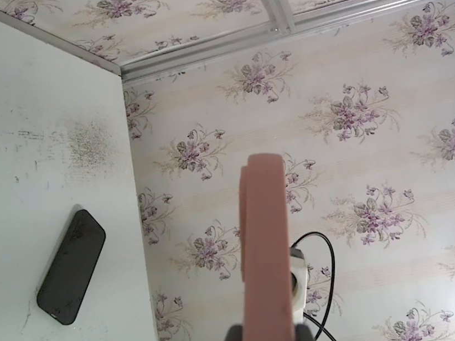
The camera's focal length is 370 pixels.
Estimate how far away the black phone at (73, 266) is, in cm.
59.0
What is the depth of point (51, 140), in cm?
58.8
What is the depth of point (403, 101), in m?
0.81
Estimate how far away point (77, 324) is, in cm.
56.0
